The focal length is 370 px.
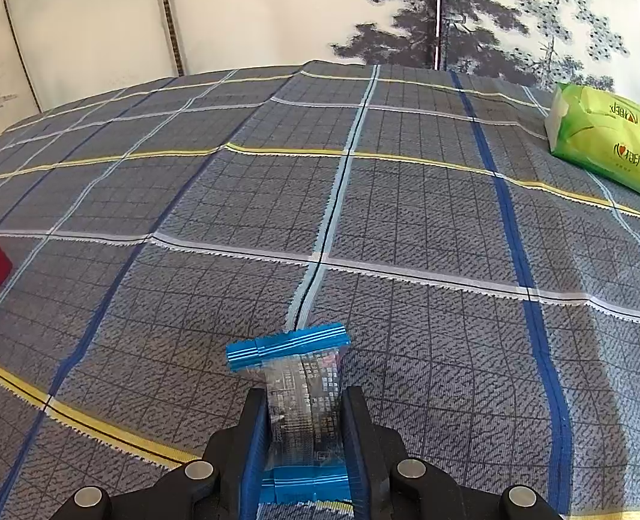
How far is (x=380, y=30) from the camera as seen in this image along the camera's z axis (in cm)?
54.3

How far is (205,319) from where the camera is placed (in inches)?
6.23

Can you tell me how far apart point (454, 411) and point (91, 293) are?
18.8 centimetres

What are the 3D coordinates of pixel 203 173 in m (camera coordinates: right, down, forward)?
(-0.081, -0.063, 0.247)

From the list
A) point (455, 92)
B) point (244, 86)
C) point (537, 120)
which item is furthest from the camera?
point (244, 86)

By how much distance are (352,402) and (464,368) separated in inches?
2.17

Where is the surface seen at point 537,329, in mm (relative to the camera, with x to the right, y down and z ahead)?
(99, 28, 144)

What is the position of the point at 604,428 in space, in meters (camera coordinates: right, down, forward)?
(0.117, 0.063, 0.105)

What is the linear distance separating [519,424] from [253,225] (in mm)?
166

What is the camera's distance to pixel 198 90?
43.7 centimetres

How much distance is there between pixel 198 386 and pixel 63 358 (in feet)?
0.256

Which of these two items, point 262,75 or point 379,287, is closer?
point 379,287

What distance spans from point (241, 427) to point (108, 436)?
0.235ft

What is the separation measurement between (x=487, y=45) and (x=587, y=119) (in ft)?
1.288

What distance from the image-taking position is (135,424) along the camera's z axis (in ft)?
0.396

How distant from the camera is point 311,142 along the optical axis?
0.918ft

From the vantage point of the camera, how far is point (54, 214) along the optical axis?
24.4 centimetres

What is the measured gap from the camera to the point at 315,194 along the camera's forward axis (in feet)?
0.735

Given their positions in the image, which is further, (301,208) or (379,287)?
(301,208)

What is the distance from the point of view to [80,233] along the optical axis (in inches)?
8.61

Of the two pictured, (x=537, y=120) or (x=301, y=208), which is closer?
(x=301, y=208)

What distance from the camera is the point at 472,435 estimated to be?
11.3 centimetres

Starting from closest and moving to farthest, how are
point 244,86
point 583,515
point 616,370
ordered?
point 583,515 → point 616,370 → point 244,86
